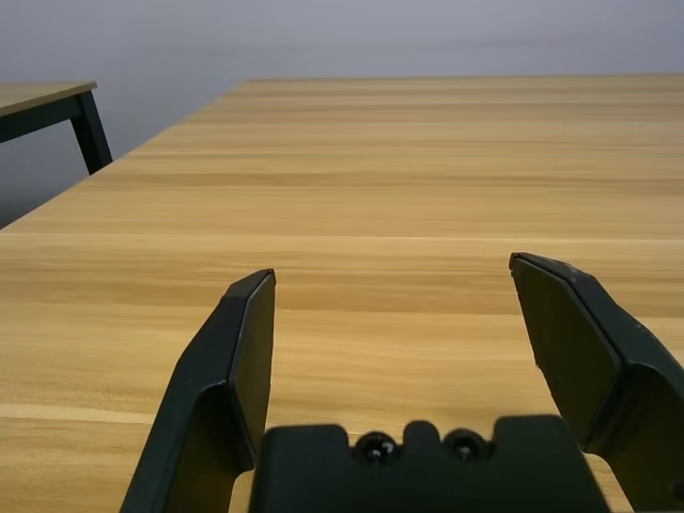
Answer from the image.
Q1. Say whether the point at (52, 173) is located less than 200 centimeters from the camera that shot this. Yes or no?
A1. yes

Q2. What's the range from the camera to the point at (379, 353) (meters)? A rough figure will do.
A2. 0.19

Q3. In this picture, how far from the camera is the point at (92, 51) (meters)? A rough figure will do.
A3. 0.81

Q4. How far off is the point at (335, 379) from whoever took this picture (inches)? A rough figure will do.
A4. 7

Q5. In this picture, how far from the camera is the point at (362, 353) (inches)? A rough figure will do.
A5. 7

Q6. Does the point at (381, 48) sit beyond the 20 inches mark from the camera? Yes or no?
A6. yes

